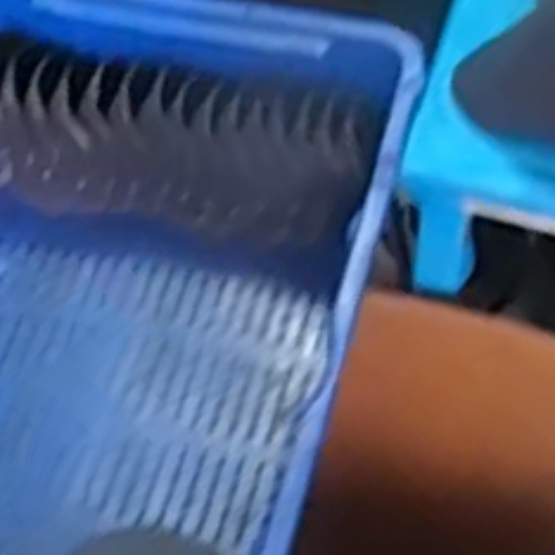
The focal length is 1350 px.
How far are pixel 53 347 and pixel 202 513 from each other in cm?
21.3

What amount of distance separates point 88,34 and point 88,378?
298mm

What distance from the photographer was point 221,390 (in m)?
1.14

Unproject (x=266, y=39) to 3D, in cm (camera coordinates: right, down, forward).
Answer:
(-0.9, -20.4, 115.9)

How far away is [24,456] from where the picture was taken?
1132mm

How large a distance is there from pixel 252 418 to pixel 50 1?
408mm

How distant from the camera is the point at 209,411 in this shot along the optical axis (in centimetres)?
113.4

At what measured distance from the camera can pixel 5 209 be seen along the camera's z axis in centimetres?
124.0

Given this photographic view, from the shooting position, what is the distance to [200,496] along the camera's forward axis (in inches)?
43.00

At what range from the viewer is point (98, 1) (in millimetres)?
1200

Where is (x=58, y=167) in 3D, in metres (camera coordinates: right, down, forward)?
(-0.194, -0.097, 1.205)

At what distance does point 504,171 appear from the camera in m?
1.10

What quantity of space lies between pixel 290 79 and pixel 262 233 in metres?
0.14

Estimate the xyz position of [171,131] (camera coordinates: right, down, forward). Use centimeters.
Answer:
(-9.2, -12.8, 119.2)

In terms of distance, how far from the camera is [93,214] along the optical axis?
1217 mm

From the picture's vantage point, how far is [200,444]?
3.671ft

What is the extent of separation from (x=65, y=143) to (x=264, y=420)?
0.31 m

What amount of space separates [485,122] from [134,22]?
32.0 centimetres
